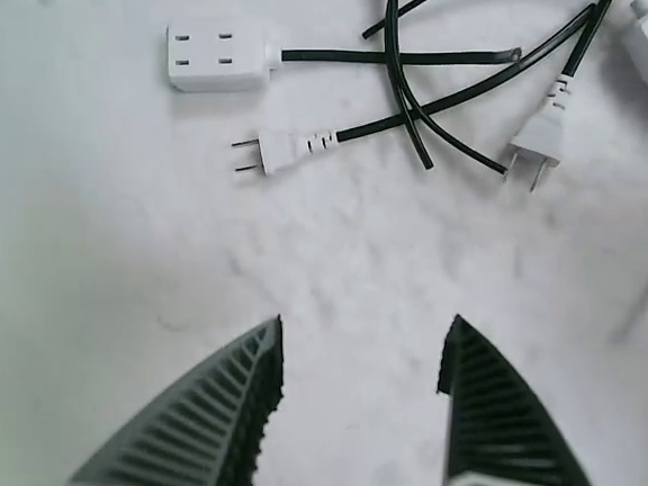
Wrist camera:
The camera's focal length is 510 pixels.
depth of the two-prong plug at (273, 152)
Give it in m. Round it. Around 0.25 m
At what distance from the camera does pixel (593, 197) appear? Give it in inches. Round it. Around 9 in
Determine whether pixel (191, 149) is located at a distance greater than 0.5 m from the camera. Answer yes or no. No
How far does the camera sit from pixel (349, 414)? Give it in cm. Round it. Around 25 cm
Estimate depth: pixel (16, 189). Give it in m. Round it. Around 0.29 m
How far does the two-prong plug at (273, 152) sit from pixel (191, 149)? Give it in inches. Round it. Around 2 in
